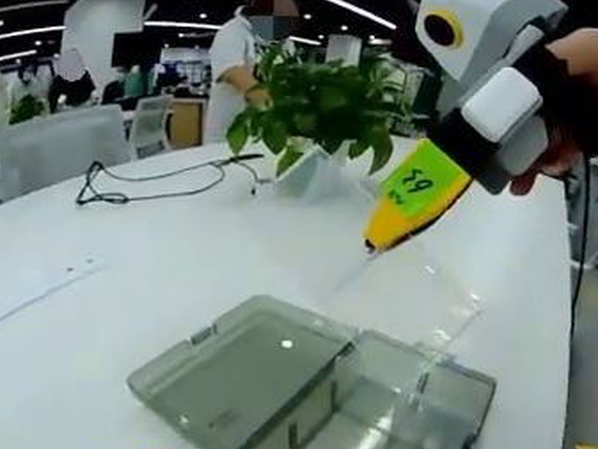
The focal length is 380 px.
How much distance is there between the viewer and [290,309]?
1.116 ft

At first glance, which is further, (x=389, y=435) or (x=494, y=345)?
(x=494, y=345)

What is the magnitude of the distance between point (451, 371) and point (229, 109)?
1497 mm

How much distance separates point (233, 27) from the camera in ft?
4.794

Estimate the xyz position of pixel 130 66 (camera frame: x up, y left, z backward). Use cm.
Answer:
(165.4, 175.8, -331.5)

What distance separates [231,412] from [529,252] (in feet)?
1.941

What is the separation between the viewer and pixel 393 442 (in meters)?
0.231

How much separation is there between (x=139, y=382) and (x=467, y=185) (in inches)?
10.00

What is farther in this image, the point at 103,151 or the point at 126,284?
the point at 103,151

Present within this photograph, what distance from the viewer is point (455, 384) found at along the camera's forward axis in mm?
247

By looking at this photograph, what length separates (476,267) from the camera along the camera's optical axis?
51.1 cm

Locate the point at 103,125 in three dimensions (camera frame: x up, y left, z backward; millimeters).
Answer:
(341, 637, -1068)

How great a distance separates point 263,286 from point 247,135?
0.340 metres

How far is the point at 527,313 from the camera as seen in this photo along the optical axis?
1.303 feet

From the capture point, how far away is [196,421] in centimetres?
21.9

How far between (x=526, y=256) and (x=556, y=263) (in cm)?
6.3

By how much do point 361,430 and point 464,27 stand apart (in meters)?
0.277

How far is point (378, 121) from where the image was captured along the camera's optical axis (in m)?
0.659

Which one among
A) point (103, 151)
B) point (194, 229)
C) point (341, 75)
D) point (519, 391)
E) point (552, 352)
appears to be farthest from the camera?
point (103, 151)

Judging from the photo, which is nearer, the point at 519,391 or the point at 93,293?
the point at 519,391

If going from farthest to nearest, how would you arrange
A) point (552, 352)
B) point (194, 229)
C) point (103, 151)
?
1. point (103, 151)
2. point (194, 229)
3. point (552, 352)

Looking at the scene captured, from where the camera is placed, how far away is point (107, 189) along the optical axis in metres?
0.826

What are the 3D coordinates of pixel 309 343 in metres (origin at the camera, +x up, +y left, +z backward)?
(-0.100, -0.008, -0.307)
